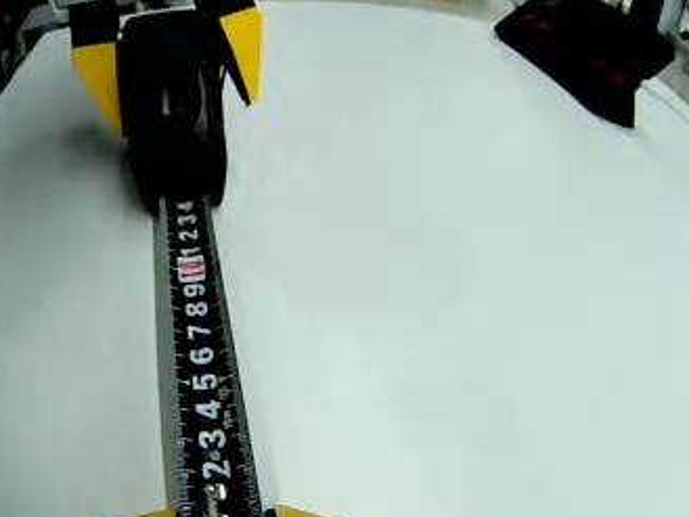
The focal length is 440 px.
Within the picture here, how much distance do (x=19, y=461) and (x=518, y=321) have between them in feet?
0.690

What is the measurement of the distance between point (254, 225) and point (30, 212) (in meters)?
0.120

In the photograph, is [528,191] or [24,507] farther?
[528,191]

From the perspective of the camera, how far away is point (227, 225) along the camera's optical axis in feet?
0.660

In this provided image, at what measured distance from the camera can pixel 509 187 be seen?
10.47 inches

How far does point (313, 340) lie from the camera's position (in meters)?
0.167

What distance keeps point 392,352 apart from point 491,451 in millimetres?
55

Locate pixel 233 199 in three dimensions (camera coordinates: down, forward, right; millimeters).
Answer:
(-29, 214, -54)

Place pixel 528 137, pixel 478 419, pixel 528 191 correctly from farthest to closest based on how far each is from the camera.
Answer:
pixel 528 137, pixel 528 191, pixel 478 419

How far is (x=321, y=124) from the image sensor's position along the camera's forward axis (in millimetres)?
275

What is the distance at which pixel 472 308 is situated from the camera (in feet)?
0.632

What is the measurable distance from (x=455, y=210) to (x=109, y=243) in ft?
0.583

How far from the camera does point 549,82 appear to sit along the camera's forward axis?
1.443ft

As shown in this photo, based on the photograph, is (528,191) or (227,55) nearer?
(227,55)

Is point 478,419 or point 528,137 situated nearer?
point 478,419

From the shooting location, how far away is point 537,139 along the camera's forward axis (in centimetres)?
32.5

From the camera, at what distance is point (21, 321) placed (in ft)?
0.476

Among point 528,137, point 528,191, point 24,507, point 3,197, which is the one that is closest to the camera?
point 24,507

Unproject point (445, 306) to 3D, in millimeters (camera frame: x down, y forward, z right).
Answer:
(20, 191, 45)

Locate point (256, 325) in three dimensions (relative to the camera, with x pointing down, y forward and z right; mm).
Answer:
(26, 166, -33)

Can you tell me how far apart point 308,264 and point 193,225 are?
0.053 metres

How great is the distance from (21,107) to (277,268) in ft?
0.848

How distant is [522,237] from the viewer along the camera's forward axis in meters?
0.235
